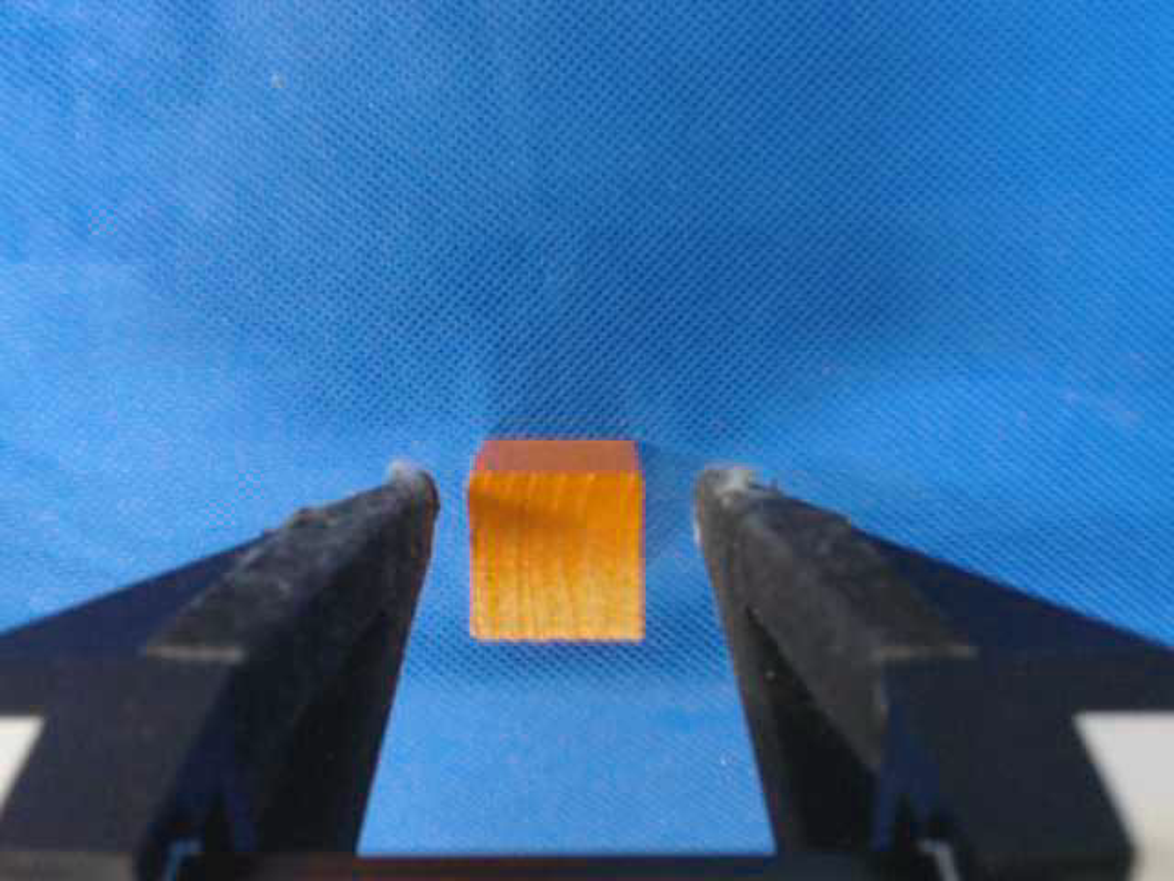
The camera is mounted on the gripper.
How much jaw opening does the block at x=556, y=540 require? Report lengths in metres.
About 0.024 m.

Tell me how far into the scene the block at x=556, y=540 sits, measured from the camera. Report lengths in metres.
About 0.166 m.

